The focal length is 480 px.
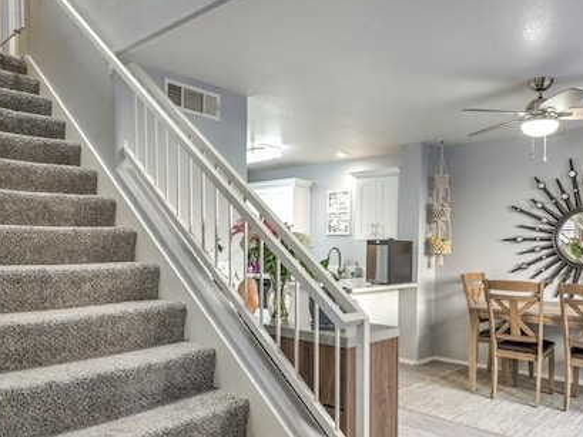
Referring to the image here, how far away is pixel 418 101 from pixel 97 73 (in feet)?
7.48

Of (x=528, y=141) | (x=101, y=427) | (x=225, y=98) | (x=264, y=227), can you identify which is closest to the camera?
(x=101, y=427)

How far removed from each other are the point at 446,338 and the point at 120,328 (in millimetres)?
3989

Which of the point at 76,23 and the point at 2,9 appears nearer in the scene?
the point at 76,23

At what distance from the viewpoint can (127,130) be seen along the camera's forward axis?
121 inches

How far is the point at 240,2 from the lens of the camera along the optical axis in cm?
244

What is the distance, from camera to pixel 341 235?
260 inches

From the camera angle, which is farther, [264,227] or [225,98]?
[225,98]

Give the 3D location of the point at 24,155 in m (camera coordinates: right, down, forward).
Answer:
(-1.52, -0.36, 3.03)

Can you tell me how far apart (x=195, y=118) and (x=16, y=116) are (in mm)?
1084

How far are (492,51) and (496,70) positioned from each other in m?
0.32

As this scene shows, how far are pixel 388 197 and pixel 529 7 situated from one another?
3.74 meters

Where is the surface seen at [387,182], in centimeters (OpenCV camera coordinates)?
(120, -44, 592)

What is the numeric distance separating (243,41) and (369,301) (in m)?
2.87

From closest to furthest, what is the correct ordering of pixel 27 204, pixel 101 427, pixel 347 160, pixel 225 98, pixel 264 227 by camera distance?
pixel 101 427 → pixel 264 227 → pixel 27 204 → pixel 225 98 → pixel 347 160

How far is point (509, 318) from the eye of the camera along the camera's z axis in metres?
3.80

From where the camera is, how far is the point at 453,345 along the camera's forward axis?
16.9 ft

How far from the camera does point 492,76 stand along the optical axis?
315 cm

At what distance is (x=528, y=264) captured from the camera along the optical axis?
466cm

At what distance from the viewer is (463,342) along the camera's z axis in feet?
16.6

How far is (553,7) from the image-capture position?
222cm

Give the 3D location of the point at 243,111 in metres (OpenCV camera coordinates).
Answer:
(-0.37, -0.84, 3.95)

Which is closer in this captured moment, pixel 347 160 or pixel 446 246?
pixel 446 246
